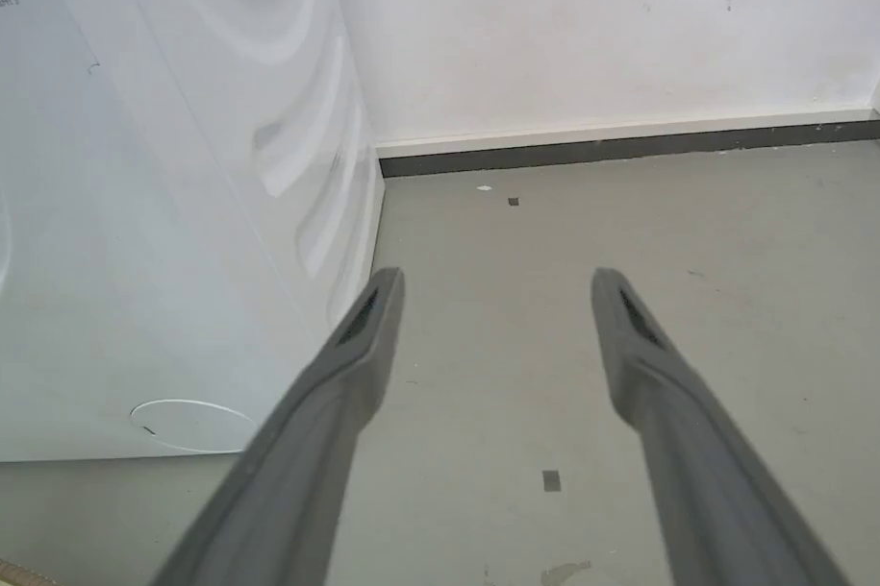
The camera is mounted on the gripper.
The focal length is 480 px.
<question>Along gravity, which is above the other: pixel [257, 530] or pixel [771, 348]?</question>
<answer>pixel [257, 530]</answer>
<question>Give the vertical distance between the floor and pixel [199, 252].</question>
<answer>31.2 cm</answer>
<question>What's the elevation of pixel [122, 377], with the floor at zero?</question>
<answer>18.7 cm</answer>
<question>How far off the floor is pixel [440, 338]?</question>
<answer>0.0 cm</answer>
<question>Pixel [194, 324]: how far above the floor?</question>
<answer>24.5 cm</answer>
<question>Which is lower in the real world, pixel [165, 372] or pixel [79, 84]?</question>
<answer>pixel [165, 372]</answer>
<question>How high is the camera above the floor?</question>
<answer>50.0 cm</answer>
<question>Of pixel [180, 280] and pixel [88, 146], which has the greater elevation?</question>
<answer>pixel [88, 146]</answer>
